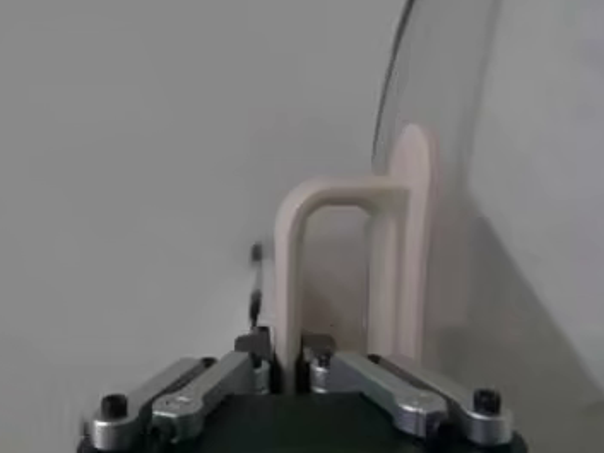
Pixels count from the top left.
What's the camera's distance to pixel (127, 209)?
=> 24.0 in
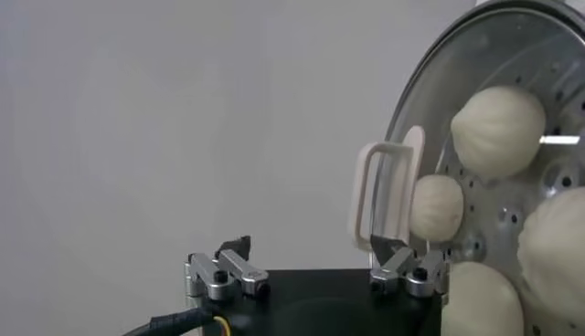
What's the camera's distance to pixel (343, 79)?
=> 24.0 in
